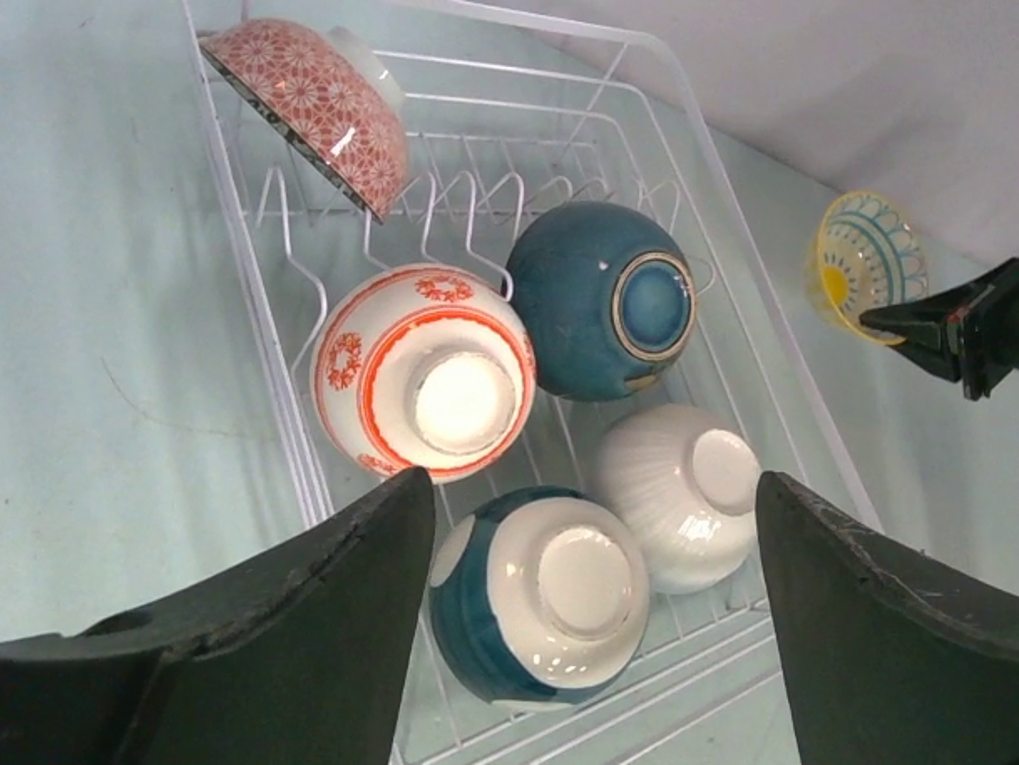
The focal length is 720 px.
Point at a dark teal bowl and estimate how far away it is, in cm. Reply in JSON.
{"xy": [604, 292], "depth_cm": 38.2}
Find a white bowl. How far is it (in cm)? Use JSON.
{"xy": [673, 467], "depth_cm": 40.3}
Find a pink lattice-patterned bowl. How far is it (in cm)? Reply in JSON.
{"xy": [298, 71], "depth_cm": 31.9}
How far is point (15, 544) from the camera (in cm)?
30.8
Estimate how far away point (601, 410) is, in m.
0.496
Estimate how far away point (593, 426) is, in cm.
48.7
